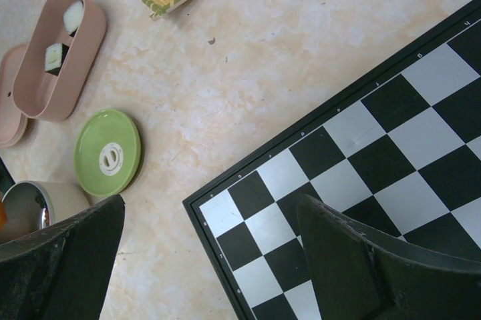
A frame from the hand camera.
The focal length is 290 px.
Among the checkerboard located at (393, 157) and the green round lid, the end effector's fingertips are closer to the checkerboard.
